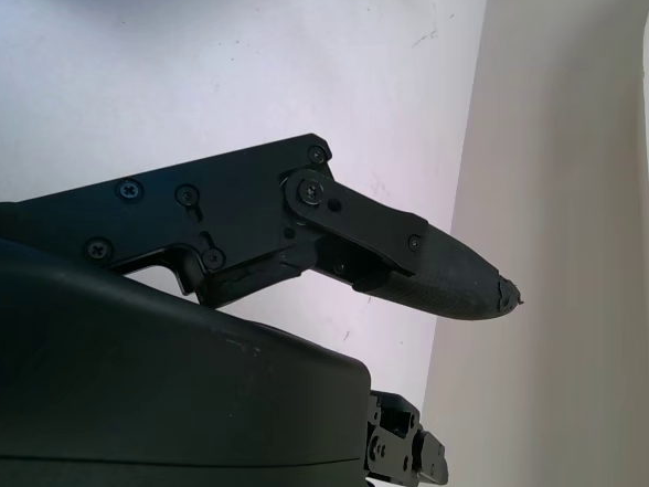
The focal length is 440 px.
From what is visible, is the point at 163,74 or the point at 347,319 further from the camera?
the point at 347,319

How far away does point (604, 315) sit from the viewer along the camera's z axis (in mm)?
492

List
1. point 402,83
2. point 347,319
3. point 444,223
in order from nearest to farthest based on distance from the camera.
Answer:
point 347,319, point 402,83, point 444,223

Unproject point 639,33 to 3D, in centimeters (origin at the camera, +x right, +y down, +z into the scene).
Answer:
(44.9, -29.9, 60.2)

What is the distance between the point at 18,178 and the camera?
175mm

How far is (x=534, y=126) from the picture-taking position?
621 mm

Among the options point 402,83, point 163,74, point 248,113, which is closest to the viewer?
point 163,74

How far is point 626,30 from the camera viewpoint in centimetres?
61.1

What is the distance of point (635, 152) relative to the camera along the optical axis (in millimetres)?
546

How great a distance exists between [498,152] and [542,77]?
140mm

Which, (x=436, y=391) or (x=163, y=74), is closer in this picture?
(x=163, y=74)

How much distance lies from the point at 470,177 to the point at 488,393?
0.992 feet

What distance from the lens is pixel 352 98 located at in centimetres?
39.0

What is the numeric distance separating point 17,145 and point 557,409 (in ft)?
1.78

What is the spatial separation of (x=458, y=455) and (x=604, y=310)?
0.799ft

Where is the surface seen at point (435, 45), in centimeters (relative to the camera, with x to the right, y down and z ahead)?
(14.4, -25.7, 56.1)

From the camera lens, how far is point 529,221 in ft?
1.88

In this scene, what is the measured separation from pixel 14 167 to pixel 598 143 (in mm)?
642

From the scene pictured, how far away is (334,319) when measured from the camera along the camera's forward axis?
0.37m

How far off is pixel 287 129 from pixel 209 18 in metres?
0.09

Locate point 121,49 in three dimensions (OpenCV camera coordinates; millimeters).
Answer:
(-98, -94, 214)

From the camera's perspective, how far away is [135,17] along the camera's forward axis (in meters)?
0.22

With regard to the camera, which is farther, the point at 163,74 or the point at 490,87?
the point at 490,87
